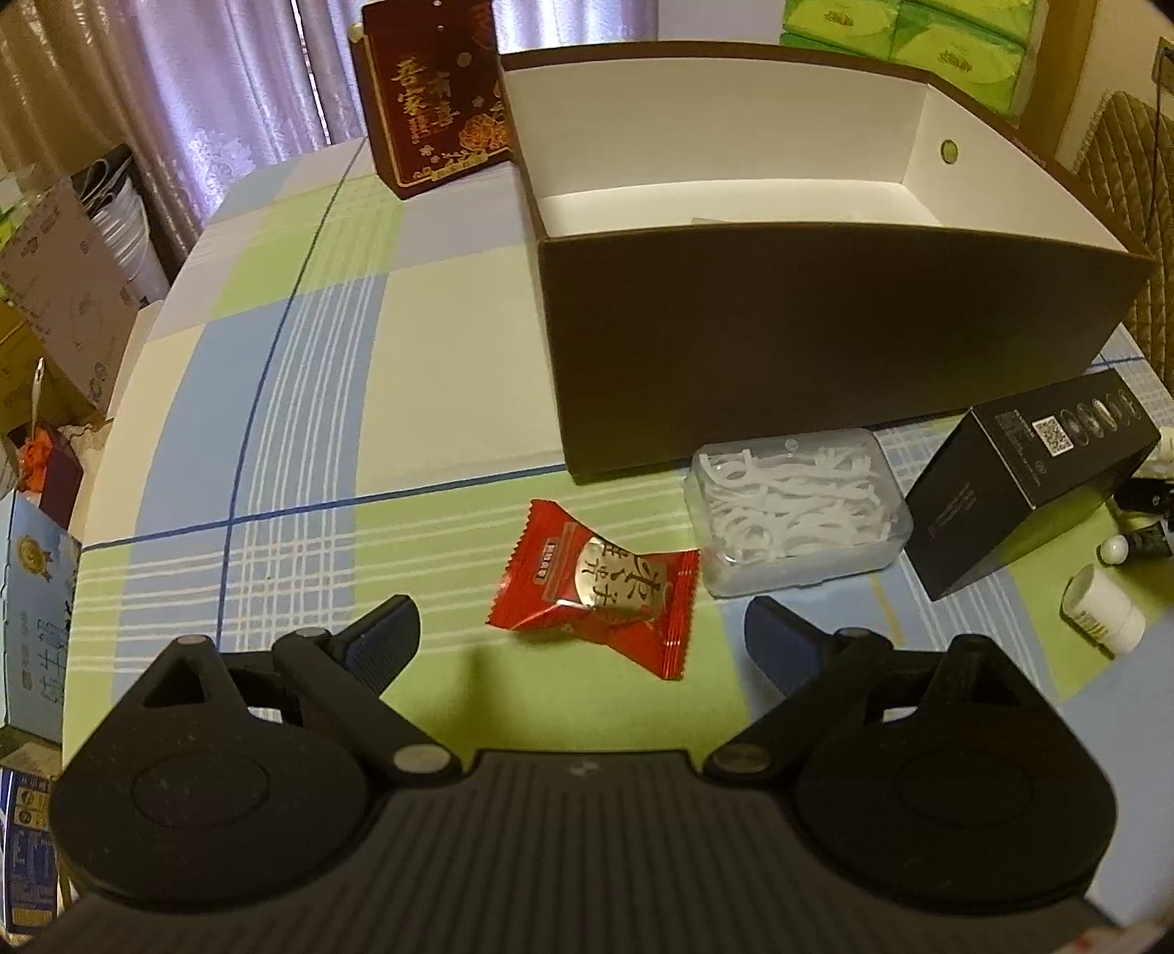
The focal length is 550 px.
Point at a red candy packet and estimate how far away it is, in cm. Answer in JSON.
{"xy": [572, 581], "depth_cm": 18.1}
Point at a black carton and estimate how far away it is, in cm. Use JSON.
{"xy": [1029, 461], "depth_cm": 14.0}
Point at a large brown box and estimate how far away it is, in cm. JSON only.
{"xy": [772, 240], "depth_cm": 14.2}
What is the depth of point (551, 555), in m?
0.188
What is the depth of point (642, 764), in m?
0.060
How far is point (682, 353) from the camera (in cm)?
17.7
